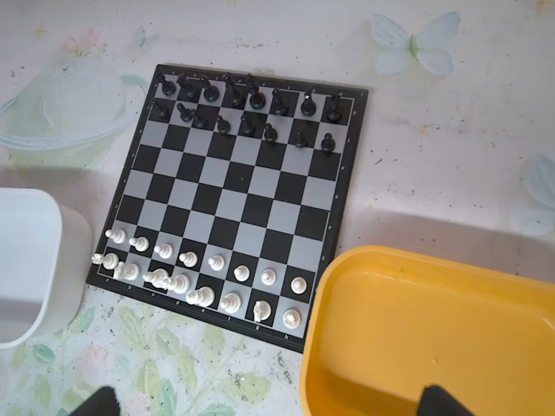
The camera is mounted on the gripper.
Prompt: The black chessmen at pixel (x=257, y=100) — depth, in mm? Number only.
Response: 372

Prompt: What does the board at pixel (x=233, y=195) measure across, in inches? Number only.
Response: 11

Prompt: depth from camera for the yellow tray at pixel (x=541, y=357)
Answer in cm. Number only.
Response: 29

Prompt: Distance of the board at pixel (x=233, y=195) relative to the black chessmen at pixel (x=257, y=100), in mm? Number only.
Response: 112

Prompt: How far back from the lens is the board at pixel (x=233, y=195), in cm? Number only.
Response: 36

